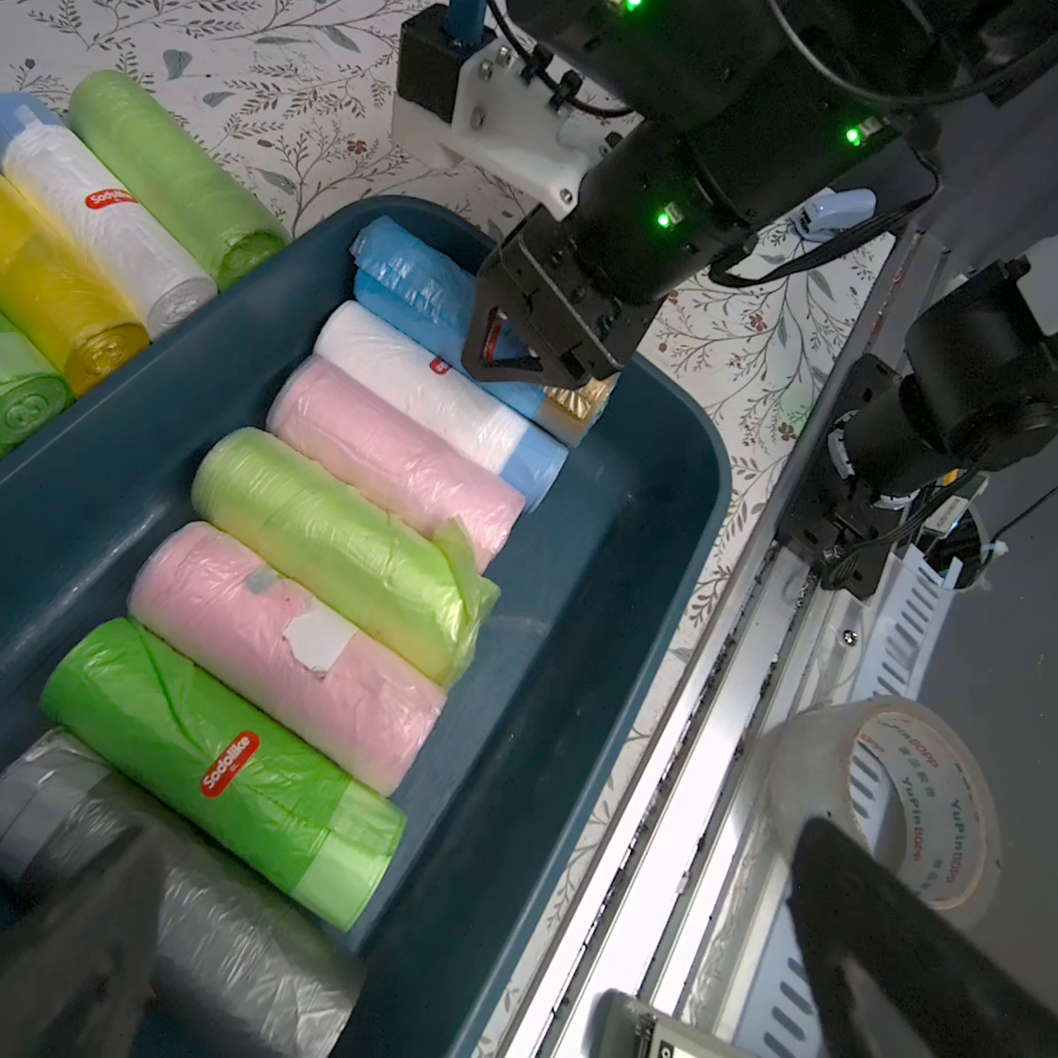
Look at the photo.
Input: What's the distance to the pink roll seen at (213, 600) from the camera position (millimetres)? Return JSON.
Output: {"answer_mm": 252}
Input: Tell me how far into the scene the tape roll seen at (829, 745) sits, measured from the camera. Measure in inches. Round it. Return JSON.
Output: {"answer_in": 12}
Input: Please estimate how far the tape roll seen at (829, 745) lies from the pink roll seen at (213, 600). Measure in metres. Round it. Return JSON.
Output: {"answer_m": 0.30}
